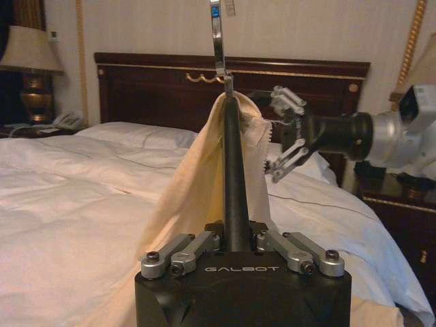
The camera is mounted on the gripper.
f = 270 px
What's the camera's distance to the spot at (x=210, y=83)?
Approximately 186.5 cm.
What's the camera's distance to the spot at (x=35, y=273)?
Approximately 54.5 cm.
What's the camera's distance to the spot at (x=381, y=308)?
Approximately 50.5 cm.
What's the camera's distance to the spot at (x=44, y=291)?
Approximately 51.1 cm.
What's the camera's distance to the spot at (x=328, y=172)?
Approximately 152.4 cm.
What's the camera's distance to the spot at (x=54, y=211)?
Approximately 79.3 cm.
